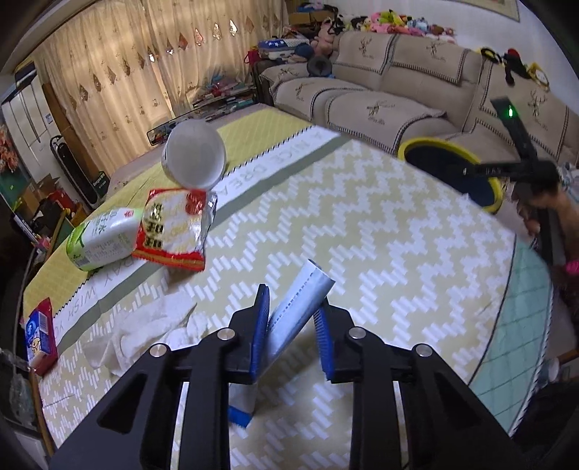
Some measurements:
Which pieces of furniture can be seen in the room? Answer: A table and a sofa
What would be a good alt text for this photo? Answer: A black gripper holds a silver-white wrapper over a patterned tablecloth scattered with packets and other litter.
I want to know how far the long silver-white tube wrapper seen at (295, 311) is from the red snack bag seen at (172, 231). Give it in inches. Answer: Approximately 6.1 in.
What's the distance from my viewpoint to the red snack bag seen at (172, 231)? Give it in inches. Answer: Around 7.7 in.
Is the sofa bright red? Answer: No, the sofa is a beige-grey colour.
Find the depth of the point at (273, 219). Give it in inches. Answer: The camera is 8.7 in from the point at (273, 219).
